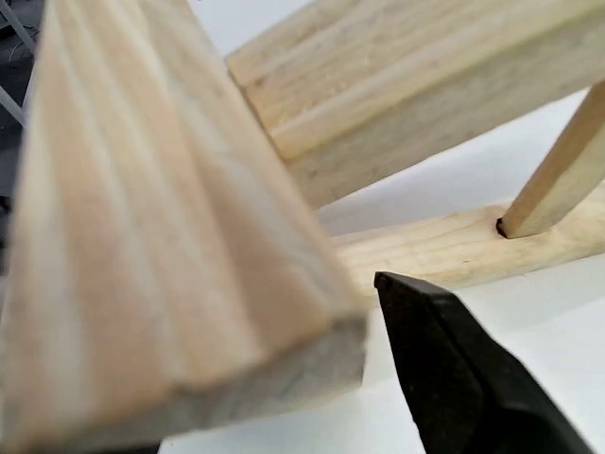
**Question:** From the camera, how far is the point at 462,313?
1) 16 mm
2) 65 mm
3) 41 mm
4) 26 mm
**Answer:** 2)

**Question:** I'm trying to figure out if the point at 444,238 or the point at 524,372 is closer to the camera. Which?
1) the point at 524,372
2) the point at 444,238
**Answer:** 1)

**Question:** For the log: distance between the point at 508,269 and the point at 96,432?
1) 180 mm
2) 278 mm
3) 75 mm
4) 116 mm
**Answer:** 1)

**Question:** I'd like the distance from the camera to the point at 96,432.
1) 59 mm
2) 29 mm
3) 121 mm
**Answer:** 1)

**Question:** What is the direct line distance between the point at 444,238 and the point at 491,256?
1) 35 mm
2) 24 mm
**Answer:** 2)

